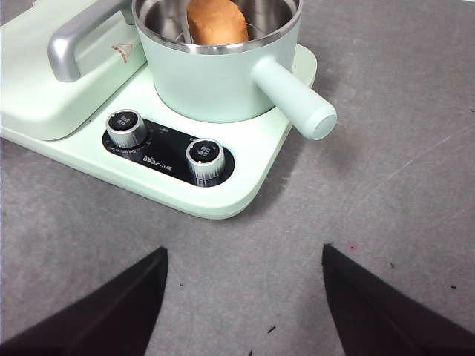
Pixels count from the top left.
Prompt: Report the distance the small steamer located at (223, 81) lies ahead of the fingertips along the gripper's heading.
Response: About 20.3 centimeters.

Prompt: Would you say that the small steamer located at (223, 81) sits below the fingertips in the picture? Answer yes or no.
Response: No.

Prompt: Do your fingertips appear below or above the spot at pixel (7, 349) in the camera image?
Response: Above.

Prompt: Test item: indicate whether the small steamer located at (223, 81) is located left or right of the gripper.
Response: Left.

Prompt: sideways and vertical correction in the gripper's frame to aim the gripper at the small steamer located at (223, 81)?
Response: 1.9 centimeters left and 4.4 centimeters up.

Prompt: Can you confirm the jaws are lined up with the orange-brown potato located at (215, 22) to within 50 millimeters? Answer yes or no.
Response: No.

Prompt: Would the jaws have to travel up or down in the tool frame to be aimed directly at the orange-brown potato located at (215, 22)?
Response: Up.

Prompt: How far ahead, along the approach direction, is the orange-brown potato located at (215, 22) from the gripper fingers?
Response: About 22.4 centimeters.

